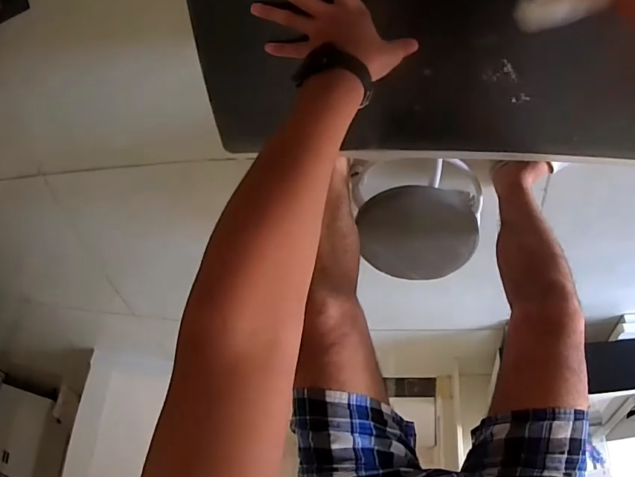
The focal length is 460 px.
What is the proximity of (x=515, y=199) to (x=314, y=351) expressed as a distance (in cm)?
54.3

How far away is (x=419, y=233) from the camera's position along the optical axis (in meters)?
0.951

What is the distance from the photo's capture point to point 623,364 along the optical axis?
137.4cm

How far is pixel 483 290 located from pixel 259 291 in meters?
1.339

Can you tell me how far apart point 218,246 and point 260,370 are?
0.091 meters

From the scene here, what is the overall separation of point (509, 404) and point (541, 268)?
233mm

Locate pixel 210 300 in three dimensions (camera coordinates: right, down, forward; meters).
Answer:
(-0.072, 0.040, 0.296)

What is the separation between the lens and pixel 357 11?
0.437 metres

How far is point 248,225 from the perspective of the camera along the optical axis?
321mm

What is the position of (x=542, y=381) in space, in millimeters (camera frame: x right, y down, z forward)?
(297, 201, 552)

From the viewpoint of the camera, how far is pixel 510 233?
0.813m

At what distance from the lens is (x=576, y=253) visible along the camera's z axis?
4.423 feet

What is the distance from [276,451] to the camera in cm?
27.6

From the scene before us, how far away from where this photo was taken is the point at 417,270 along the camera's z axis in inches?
41.19

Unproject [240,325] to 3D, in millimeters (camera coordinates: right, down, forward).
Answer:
(-51, 55, 289)

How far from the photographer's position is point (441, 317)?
5.364ft
